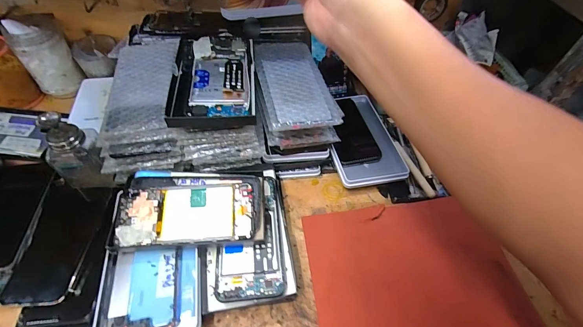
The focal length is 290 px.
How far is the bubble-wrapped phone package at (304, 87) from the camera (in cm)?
40.8
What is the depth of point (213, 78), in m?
0.358
